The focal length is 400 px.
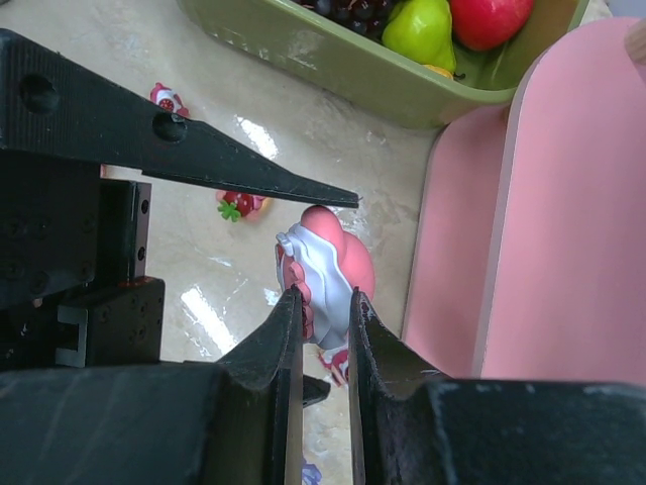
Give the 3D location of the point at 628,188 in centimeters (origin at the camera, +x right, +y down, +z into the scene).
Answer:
(22.1, -4.5, 29.2)

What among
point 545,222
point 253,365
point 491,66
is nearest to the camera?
point 253,365

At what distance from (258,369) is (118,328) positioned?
98 mm

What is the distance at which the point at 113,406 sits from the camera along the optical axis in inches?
1.25

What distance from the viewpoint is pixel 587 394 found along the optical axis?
0.106ft

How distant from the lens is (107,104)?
9.5 centimetres

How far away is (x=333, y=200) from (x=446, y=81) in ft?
0.66

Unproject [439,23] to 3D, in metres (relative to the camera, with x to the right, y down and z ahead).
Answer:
(0.105, -0.218, 0.382)

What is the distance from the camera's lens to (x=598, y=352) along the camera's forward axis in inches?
11.40

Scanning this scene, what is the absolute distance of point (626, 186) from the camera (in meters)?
0.29

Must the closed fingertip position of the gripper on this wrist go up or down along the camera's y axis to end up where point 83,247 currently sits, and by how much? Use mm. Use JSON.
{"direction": "up", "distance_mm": 18}

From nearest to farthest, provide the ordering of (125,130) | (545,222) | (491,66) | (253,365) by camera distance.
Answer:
(253,365), (125,130), (545,222), (491,66)

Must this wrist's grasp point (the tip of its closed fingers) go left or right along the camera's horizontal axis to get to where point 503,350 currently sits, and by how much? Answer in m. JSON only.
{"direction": "right", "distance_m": 0.123}

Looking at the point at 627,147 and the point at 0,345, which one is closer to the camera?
the point at 0,345

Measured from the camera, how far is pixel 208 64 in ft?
1.43

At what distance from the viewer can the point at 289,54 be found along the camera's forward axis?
0.38 metres

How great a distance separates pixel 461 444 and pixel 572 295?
12.05 inches

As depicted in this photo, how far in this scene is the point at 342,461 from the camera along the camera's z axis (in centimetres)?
46.3

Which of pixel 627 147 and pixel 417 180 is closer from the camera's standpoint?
pixel 627 147

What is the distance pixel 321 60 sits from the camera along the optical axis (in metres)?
0.36

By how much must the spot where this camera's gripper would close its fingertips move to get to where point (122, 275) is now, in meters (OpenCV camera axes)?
(-0.083, -0.007, 0.011)

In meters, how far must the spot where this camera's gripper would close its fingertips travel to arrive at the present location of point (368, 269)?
0.02

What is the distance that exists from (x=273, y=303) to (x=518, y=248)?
0.880ft

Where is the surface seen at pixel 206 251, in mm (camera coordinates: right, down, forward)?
(-138, 3, 439)

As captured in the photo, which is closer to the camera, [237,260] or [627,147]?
[627,147]

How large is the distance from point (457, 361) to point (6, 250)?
439 millimetres

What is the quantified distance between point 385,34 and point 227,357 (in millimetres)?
410
